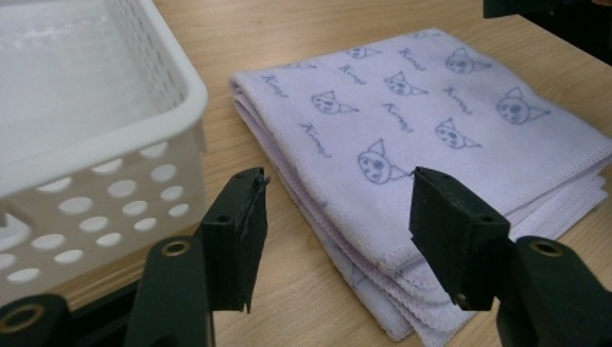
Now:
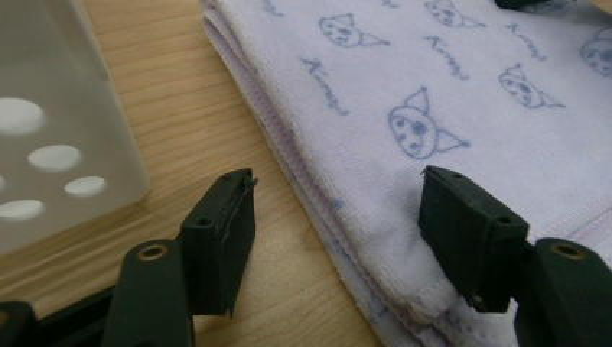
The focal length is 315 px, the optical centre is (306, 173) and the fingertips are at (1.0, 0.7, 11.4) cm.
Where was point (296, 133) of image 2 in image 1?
[298, 169]
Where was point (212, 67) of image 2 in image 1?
[240, 130]
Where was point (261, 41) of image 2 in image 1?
[274, 115]
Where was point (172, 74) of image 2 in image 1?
[214, 137]
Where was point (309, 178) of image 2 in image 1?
[307, 195]
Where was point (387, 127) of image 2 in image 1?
[357, 165]
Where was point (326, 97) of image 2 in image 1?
[317, 147]
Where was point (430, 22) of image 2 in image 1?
[388, 93]
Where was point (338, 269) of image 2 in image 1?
[331, 257]
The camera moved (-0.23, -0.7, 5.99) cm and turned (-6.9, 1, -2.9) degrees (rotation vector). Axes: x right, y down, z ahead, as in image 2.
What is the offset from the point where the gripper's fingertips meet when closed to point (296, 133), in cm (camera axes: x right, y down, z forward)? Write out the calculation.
Same point in image 1: (298, 169)
Lens distortion: small
Corrected for the turn = (298, 169) rotated by (6.9, -1, 2.9) degrees = (294, 130)
Parallax in y = 130 − 133 = -3 px, too small to triangulate
Depth by eye ≈ 9.9 cm
Right of the camera = (x − centre x) × depth / focal length = (296 − 306) × 9.9 / 315 = -0.3 cm
Down from the camera = (y − centre y) × depth / focal length = (133 − 173) × 9.9 / 315 = -1.3 cm
Offset = (right, down, depth) − fingertips = (-0.3, -1.3, 9.9) − (1.0, 0.7, 11.4) = (-1.3, -2.0, -1.5) cm
Between the fingers? no
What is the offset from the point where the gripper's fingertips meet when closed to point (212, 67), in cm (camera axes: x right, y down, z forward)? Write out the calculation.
Same point in image 1: (240, 130)
Lens distortion: small
Corrected for the turn = (240, 130) rotated by (6.9, -1, 2.9) degrees = (236, 87)
Parallax in x = 236 − 212 = 24 px
Pixels from centre = 236 − 306 = -70 px
Depth = (focal length × move right − pixels from centre × move ahead) / parallax = (315 × (-0.23) − (-70) × 5.99) / 24 = (-72.45 − (-419.3)) / 24 = 346.85 / 24 = 14.5 cm
Right of the camera = (x − centre x) × depth / focal length = (212 − 306) × 14.5 / 315 = -4.3 cm
Down from the camera = (y − centre y) × depth / focal length = (67 − 173) × 14.5 / 315 = -4.9 cm
Offset = (right, down, depth) − fingertips = (-4.3, -4.9, 14.5) − (1.0, 0.7, 11.4) = (-5.3, -5.6, 3.1) cm
Between the fingers? no
